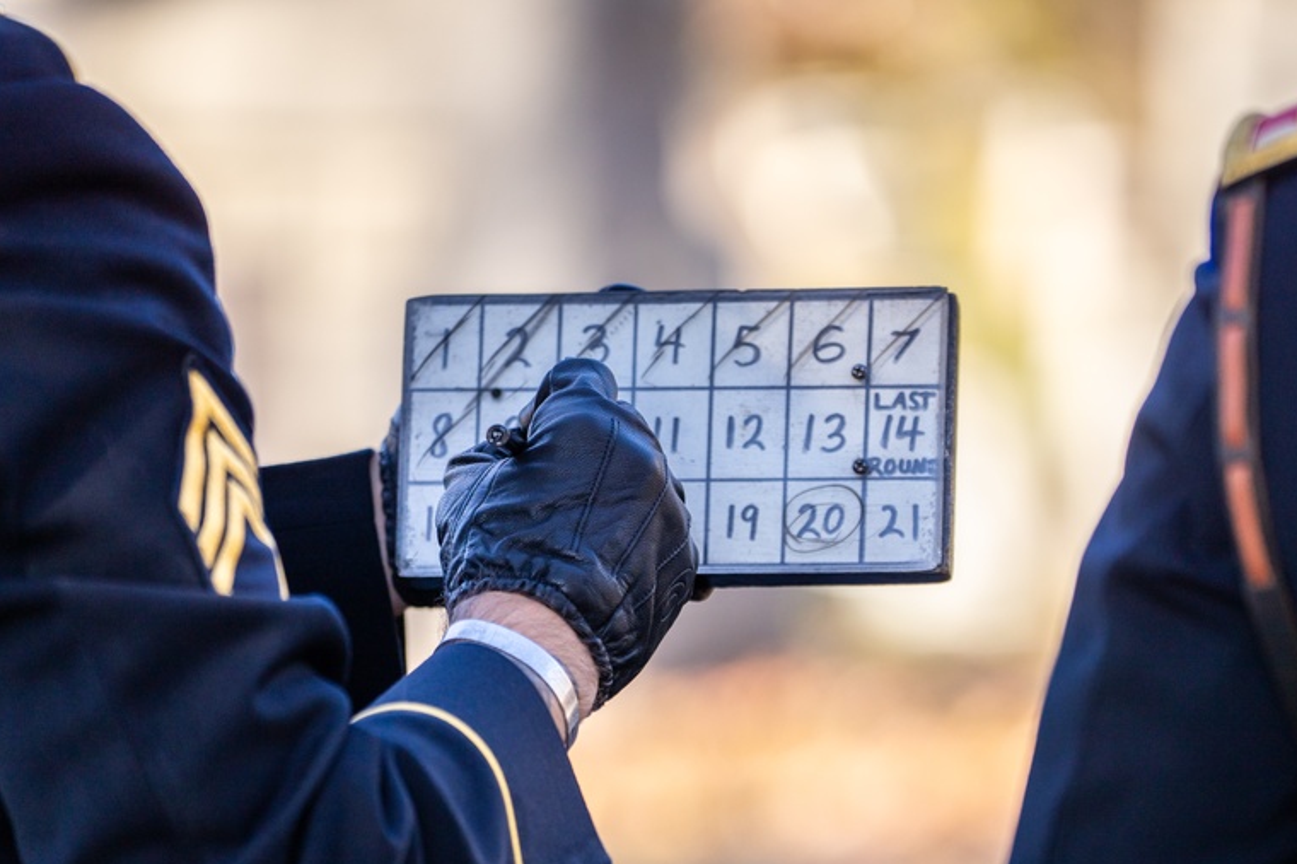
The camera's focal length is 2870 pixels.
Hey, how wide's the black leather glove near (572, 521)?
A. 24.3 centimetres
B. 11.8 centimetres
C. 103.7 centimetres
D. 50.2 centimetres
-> B
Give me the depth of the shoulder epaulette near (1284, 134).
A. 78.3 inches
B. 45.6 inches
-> B
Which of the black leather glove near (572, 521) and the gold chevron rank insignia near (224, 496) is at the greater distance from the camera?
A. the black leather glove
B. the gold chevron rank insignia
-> A
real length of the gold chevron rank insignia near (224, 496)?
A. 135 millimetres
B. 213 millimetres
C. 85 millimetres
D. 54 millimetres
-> C
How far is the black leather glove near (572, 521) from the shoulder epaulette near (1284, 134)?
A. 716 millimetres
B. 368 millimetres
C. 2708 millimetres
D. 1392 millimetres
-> B
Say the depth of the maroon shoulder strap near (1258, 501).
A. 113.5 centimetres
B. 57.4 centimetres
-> A
